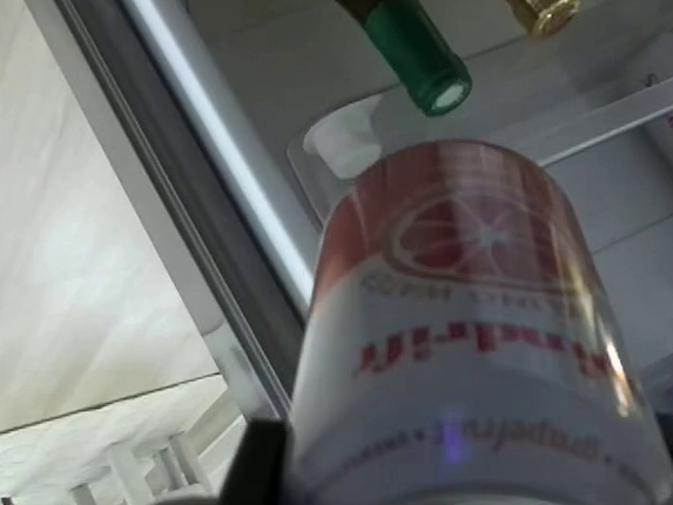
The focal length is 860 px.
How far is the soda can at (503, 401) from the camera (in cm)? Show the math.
Actual span: about 5.9 cm
Edges: (299, 379), (654, 418)
Span in the image = sqrt((654 - 299)^2 + (418 - 379)^2) = 357 px
Depth = focal length * actual span / span in the image = 860 * 5.9 / 357 = 14.2 cm
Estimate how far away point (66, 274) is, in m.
2.378
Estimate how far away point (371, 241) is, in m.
0.166
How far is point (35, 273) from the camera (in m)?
2.285
